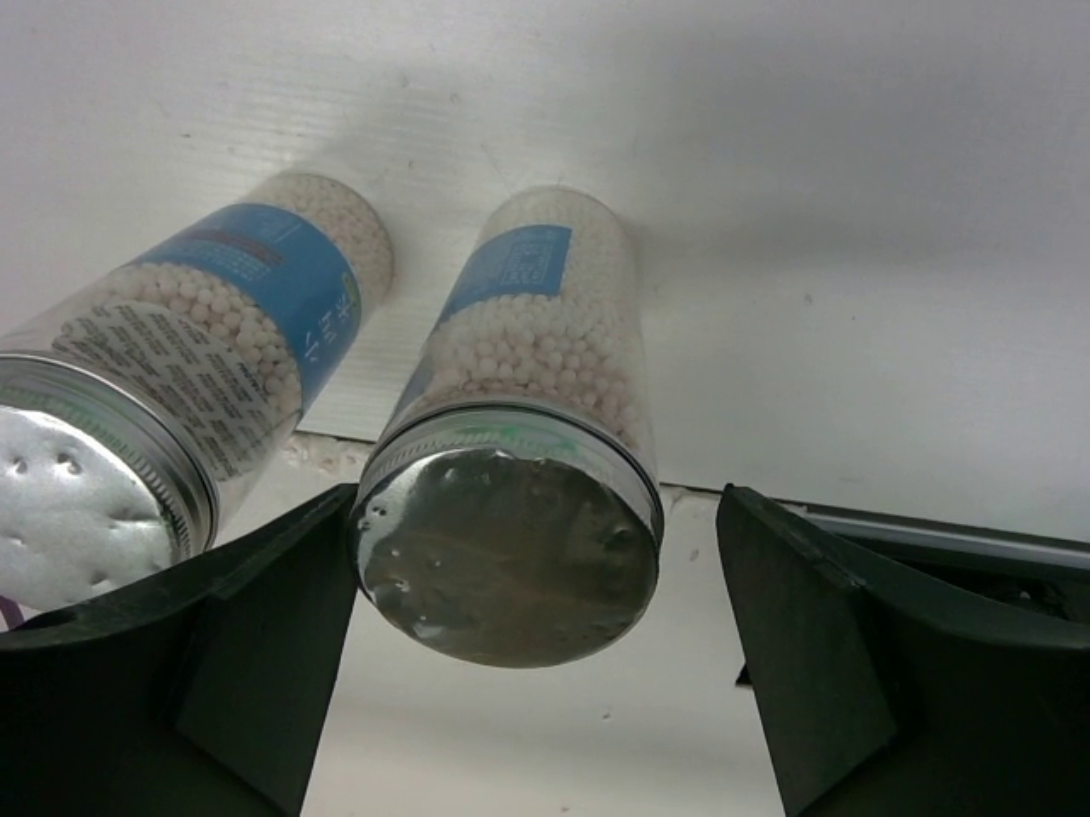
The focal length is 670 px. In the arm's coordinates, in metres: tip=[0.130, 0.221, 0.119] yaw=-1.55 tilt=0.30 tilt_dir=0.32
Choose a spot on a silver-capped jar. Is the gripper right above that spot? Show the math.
Silver-capped jar: at (508, 530)
Going straight down, the gripper lands at: (539, 499)
Error right in the image: about -0.002 m
Error up in the image: about 0.017 m (measured in the arm's xy plane; from this camera angle, the point appears below the landing spot)
Image right, in the arm's axes = (cos(yaw), sin(yaw)) = (cos(-1.55), sin(-1.55)) = (0.021, -1.000)
Image up, in the arm's axes = (-sin(yaw), cos(yaw)) = (1.000, 0.021)
Move = error right * image right + error up * image up = -0.002 * (0.021, -1.000) + 0.017 * (1.000, 0.021) = (0.017, 0.002) m
New position = tip + move = (0.130, 0.221) + (0.017, 0.002) = (0.147, 0.223) m
Distance to move = sqrt(0.017^2 + 0.002^2) = 0.017 m
Lined up (within 0.02 m)? 0.017 < 0.02, so yes
